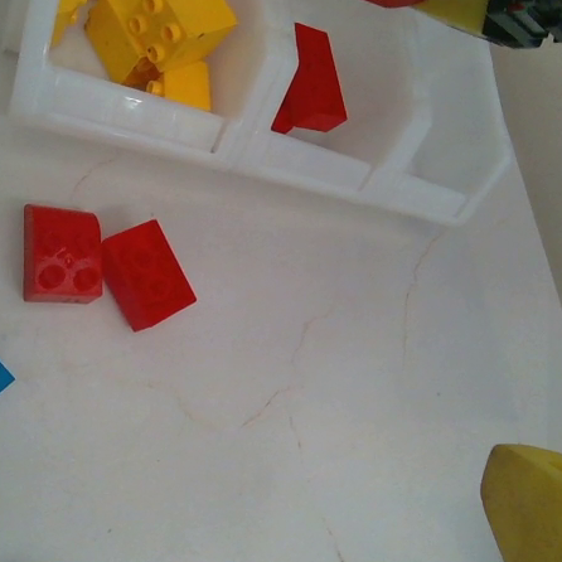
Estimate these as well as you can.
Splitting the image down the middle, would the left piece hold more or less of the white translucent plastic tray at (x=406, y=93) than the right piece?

less

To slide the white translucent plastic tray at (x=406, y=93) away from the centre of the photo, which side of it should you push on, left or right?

left

